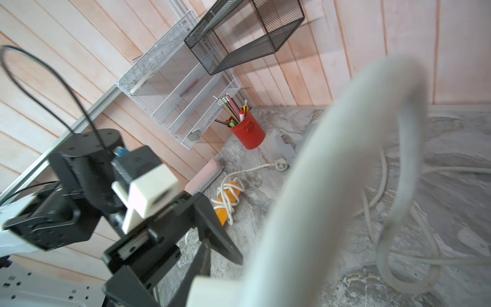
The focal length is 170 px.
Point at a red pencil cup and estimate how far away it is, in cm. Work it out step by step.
Position in the image: (248, 131)
Opposite edges: (239, 140), (258, 124)
Size in the image = sqrt((258 - 239)^2 + (140 - 124)^2) = 25 px
Real size ≈ 8.4 cm
Distance from the camera = focal length * real size / size in the image = 170 * 8.4 / 25 = 57.1 cm
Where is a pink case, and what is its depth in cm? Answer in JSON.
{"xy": [210, 172], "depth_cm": 66.1}
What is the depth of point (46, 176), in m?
0.545
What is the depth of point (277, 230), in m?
0.043
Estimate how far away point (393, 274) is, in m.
0.249
